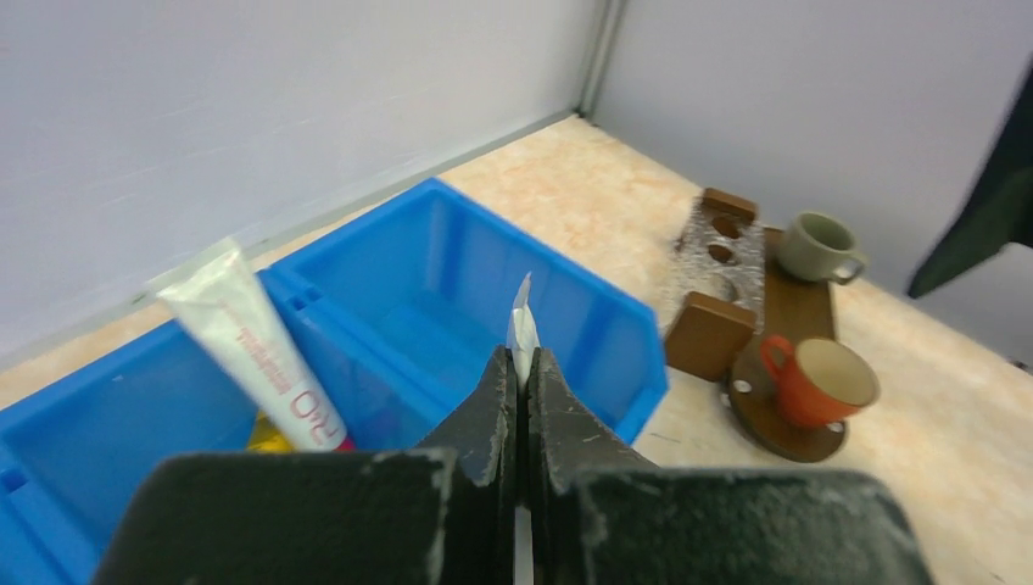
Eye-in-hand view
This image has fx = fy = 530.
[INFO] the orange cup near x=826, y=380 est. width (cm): 7
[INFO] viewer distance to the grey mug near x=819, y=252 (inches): 20
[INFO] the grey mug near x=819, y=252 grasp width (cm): 9
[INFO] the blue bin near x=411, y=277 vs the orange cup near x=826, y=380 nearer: orange cup
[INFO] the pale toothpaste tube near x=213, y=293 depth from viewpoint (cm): 28
